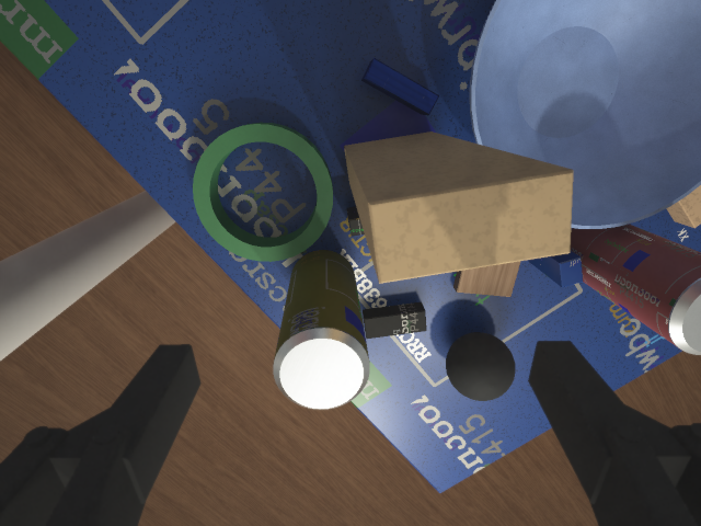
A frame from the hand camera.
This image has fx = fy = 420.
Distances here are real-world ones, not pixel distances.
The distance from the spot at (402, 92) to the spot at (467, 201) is 17.2cm.
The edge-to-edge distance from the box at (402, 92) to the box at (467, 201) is 1.3cm.
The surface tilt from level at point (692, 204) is 0°.
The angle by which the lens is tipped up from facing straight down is 21°.
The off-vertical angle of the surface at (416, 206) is 90°.
